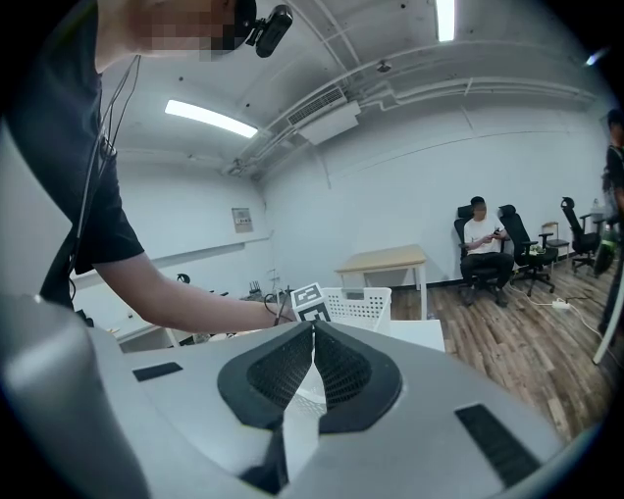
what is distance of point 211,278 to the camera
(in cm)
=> ~244.1 centimeters
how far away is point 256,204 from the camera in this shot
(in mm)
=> ~3441 millimeters
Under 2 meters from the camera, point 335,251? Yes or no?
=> no
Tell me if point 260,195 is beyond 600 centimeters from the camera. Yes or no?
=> no
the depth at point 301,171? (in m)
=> ~2.890 meters
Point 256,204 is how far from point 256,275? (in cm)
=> ~172.4 centimeters
